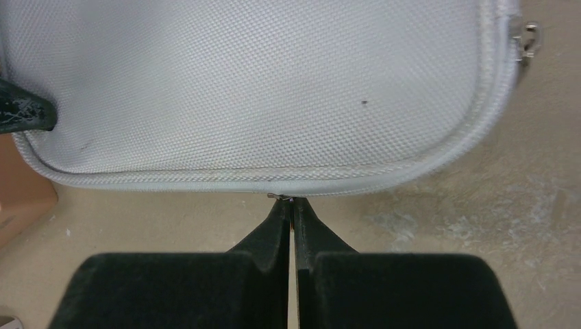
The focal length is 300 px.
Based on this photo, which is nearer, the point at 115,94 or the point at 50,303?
the point at 115,94

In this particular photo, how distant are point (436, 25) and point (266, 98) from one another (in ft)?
0.213

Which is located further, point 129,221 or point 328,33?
point 129,221

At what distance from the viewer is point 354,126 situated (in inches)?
4.17

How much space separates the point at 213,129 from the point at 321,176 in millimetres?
47

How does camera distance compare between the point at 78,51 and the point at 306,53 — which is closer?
the point at 306,53

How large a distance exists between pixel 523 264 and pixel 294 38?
182mm

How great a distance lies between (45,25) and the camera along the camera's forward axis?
0.137 metres

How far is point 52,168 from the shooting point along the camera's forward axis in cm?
14.0

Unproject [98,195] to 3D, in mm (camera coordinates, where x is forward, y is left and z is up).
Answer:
(253, 170, -22)

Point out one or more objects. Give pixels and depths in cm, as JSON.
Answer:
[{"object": "medicine kit", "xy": [261, 89], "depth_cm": 11.4}]

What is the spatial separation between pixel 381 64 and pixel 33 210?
0.303 m

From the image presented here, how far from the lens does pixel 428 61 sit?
0.102 m

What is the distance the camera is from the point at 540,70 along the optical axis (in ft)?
0.536

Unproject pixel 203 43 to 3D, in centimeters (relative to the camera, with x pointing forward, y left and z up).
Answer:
(12.0, 3.8, 5.1)

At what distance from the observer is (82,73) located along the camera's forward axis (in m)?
0.134

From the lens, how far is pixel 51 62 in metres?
0.137

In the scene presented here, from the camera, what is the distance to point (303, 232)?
0.094 meters
